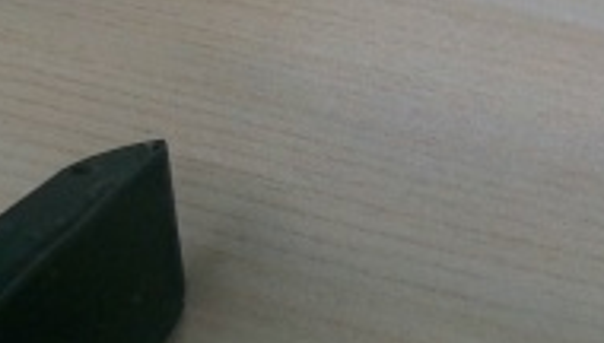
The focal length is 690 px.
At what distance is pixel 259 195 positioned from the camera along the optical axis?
0.11 meters

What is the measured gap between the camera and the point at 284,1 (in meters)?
0.12

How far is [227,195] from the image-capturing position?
109mm

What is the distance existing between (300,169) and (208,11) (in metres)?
0.04

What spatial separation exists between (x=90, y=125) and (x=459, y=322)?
6.5 centimetres

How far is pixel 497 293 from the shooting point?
95mm

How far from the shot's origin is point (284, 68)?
11.6cm

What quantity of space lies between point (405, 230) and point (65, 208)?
4.8 cm

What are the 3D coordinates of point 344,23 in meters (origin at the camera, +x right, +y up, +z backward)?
(0.007, 0.025, -0.117)

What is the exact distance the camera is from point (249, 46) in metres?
0.12

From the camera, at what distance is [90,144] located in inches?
4.59

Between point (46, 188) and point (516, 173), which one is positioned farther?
point (516, 173)

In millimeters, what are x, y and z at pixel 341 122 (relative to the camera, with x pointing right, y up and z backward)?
(7, 8, -110)

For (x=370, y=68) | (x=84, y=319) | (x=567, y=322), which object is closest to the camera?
(x=84, y=319)

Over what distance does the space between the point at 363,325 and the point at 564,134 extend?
4.2 cm

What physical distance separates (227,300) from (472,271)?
3.4 cm

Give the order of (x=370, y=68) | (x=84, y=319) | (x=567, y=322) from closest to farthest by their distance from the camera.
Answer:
(x=84, y=319)
(x=567, y=322)
(x=370, y=68)

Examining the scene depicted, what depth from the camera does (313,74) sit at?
114 mm

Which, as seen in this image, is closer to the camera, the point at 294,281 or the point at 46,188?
the point at 46,188

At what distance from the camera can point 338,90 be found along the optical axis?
11.3cm

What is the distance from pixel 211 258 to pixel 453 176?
3.7cm

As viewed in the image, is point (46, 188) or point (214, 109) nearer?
point (46, 188)

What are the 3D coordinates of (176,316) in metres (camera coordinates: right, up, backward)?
(-0.015, -0.018, -0.095)
